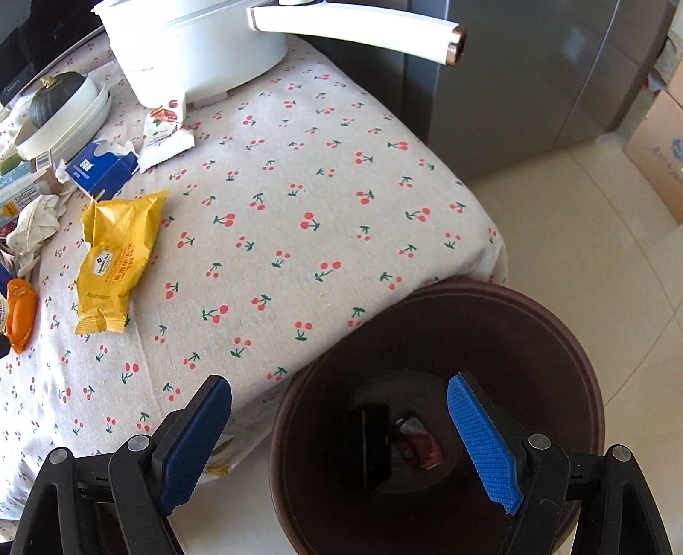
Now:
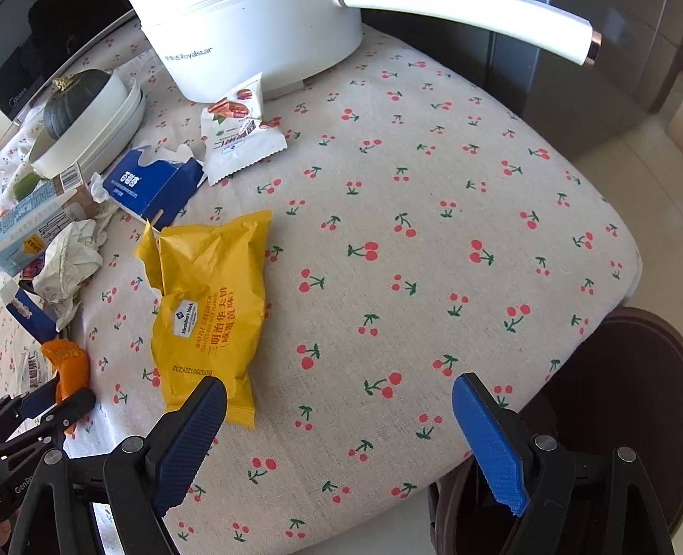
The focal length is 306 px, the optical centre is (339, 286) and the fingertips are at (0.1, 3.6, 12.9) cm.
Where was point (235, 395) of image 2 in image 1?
[115, 308]
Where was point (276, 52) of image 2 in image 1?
[201, 70]
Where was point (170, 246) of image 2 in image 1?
[101, 213]
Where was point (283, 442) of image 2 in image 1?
[145, 351]
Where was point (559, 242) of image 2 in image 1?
[390, 215]
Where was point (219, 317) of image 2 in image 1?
[123, 263]
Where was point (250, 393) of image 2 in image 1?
[125, 308]
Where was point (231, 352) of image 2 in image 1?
[122, 282]
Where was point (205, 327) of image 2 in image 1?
[114, 269]
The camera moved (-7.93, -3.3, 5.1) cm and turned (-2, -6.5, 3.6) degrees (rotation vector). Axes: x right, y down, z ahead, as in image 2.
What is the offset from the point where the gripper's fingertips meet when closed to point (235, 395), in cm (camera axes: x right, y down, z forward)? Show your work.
Same point in image 1: (115, 308)
Lens distortion: significant, but it mostly cancels in the depth
Corrected for the turn = (115, 308) rotated by (2, 6.5, -3.6) degrees = (166, 308)
Shift in y = 308 - 395 = -87 px
Pixels from centre = 308 - 286 = 22 px
Depth = (focal length * move down - pixels from centre * move ahead) / shift = (306 * (-3.3) - 22 * 5.1) / (-87) = (-1009.8 - 112.2) / (-87) = -1122 / (-87) = 12.9 cm
Right of the camera ≈ -4.8 cm
Down from the camera ≈ 5.0 cm
Offset = (right, down, depth) - fingertips = (-4.8, 5.0, 12.9) - (0.1, 3.6, 12.9) = (-4.9, 1.4, 0.0) cm
Would closing now pinch that exact spot? maybe
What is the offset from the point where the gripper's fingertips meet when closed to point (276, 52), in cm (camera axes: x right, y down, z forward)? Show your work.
Same point in image 1: (201, 70)
Lens distortion: too large to triangulate
Estimated depth ≈ 19.7 cm
Right of the camera ≈ -5.3 cm
Down from the camera ≈ -19.7 cm
Offset = (right, down, depth) - fingertips = (-5.3, -19.7, 19.7) - (0.1, 3.6, 12.9) = (-5.4, -23.3, 6.8) cm
Would closing now pinch that exact spot? no
